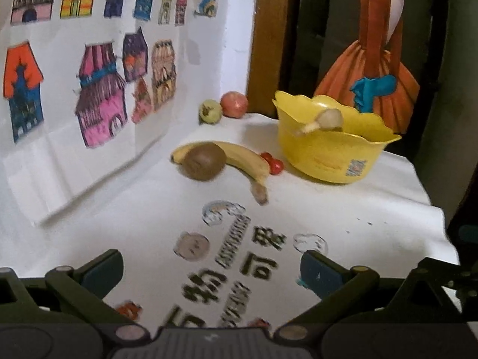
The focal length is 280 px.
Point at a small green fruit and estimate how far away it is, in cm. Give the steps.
Pixel: (210, 111)
Edges: (198, 111), (222, 111)
Apparent size = 222 - 198 = 24 px
Actual size ≈ 5.1 cm
Depth = focal length · actual size / apparent size = 280 · 5.1 / 24 = 59.5 cm
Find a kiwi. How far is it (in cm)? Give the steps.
Pixel: (204, 162)
Edges: (188, 177), (219, 147)
Apparent size = √((219 - 188)² + (177 - 147)²) = 43 px
Actual size ≈ 6.0 cm
Depth = focal length · actual size / apparent size = 280 · 6.0 / 43 = 39.1 cm
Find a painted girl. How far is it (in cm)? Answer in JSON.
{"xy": [368, 77], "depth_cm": 87.2}
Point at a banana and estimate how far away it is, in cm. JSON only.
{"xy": [239, 157], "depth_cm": 41.8}
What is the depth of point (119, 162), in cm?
33.2
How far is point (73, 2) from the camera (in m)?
0.192
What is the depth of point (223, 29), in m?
0.593
